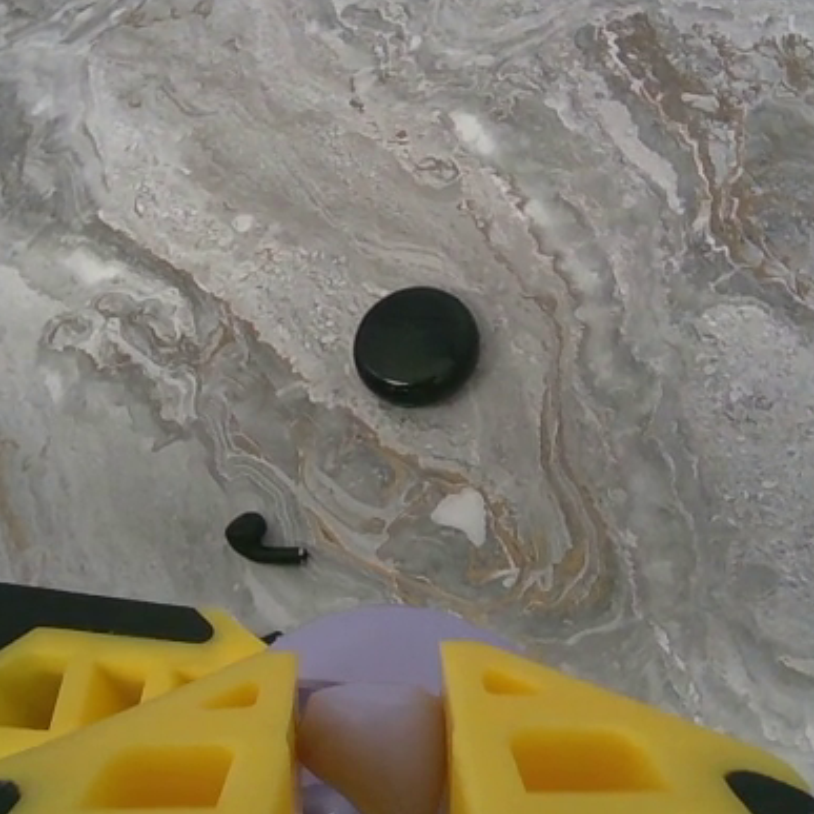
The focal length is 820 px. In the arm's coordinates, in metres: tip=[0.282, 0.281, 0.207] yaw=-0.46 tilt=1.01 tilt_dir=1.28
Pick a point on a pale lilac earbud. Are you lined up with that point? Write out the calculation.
Pale lilac earbud: at (369, 739)
Going straight down, the gripper lands at: (370, 687)
Gap right in the image ≈ 0.002 m
Gap up in the image ≈ -0.007 m
Image right, in the arm's axes = (cos(yaw), sin(yaw)) = (cos(-0.46), sin(-0.46)) = (0.896, -0.444)
Image up, in the arm's axes = (-sin(yaw), cos(yaw)) = (0.444, 0.896)
Move = gap right × image right + gap up × image up = 0.002 × (0.896, -0.444) + (-0.007) × (0.444, 0.896) = (-0.001, -0.007) m
Target = tip + move = (0.282, 0.281) + (-0.001, -0.007) = (0.281, 0.274) m
Distance to move = √((-0.001)² + (-0.007)²) = 0.007 m
Lined up (within 0.02 m)? 0.007 < 0.02, so yes
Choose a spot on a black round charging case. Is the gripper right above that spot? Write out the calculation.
Black round charging case: at (419, 346)
Going straight down, the gripper lands at: (370, 687)
Gap right in the image ≈ -0.025 m (as if seen from straight overhead; perspective puts the point's pixel right of the landing spot)
Gap up in the image ≈ 0.149 m
Image right, in the arm's axes = (cos(yaw), sin(yaw)) = (cos(-0.46), sin(-0.46)) = (0.896, -0.444)
Image up, in the arm's axes = (-sin(yaw), cos(yaw)) = (0.444, 0.896)
Move = gap right × image right + gap up × image up = -0.025 × (0.896, -0.444) + 0.149 × (0.444, 0.896) = (0.044, 0.145) m
Target = tip + move = (0.282, 0.281) + (0.044, 0.145) = (0.326, 0.426) m
Distance to move = √(0.044² + 0.145²) = 0.152 m
Lined up (within 0.02 m)? 0.152 ≥ 0.02, so no
